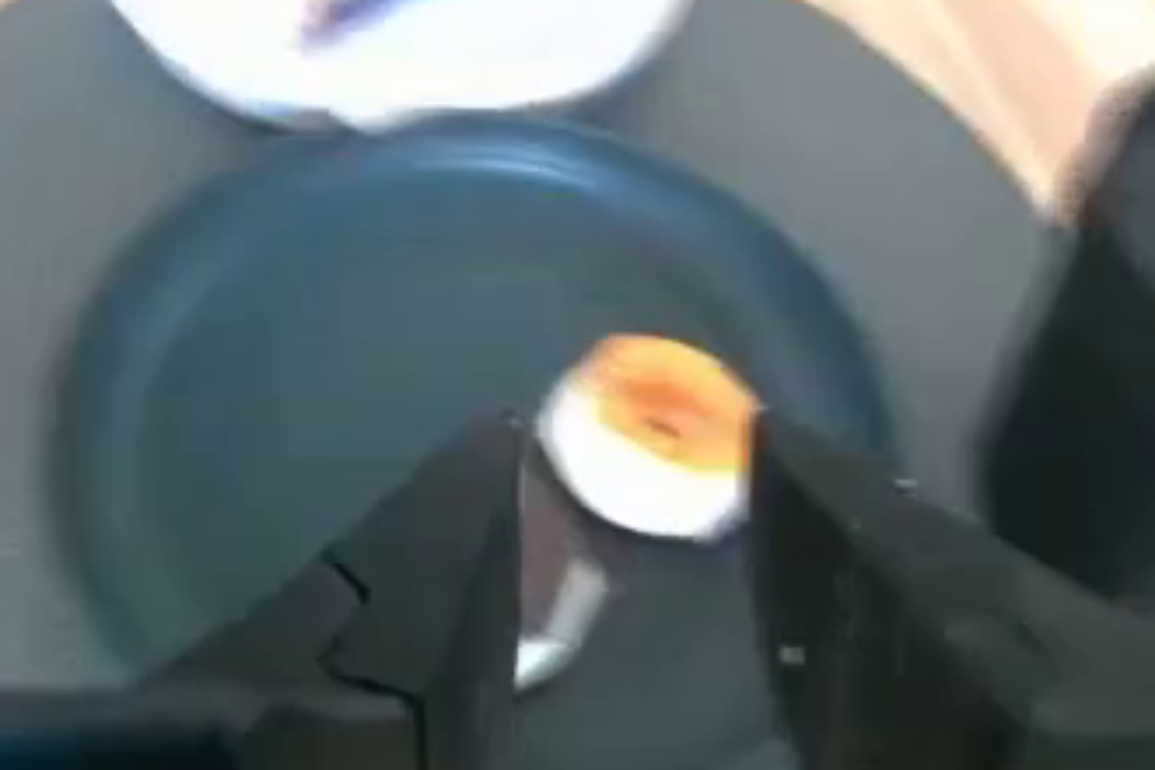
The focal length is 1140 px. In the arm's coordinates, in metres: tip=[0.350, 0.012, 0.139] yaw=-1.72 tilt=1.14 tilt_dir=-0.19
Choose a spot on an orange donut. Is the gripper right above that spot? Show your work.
Orange donut: at (663, 418)
Going straight down, the gripper lands: below the picture
Error right in the picture ≈ 0.032 m
Error up in the picture ≈ 0.103 m
Picture right, in the arm's axes = (cos(yaw), sin(yaw)) = (cos(-1.72), sin(-1.72)) = (-0.149, -0.989)
Picture up, in the arm's axes = (-sin(yaw), cos(yaw)) = (0.989, -0.149)
Move = error right × picture right + error up × picture up = 0.032 × (-0.149, -0.989) + 0.103 × (0.989, -0.149) = (0.097, -0.047) m
New position = tip + move = (0.350, 0.012) + (0.097, -0.047) = (0.447, -0.035) m
Distance to move = √(0.097² + (-0.047)²) = 0.108 m
Lined up (within 0.02 m)? 0.108 ≥ 0.02, so no
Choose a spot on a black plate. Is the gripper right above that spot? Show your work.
Black plate: at (250, 334)
Going straight down, the gripper lands: below the picture
Error right in the picture ≈ -0.070 m
Error up in the picture ≈ 0.133 m
Picture right, in the arm's axes = (cos(yaw), sin(yaw)) = (cos(-1.72), sin(-1.72)) = (-0.149, -0.989)
Picture up, in the arm's axes = (-sin(yaw), cos(yaw)) = (0.989, -0.149)
Move = error right × picture right + error up × picture up = -0.070 × (-0.149, -0.989) + 0.133 × (0.989, -0.149) = (0.142, 0.049) m
New position = tip + move = (0.350, 0.012) + (0.142, 0.049) = (0.492, 0.061) m
Distance to move = √(0.142² + 0.049²) = 0.150 m
Lined up (within 0.02 m)? 0.150 ≥ 0.02, so no
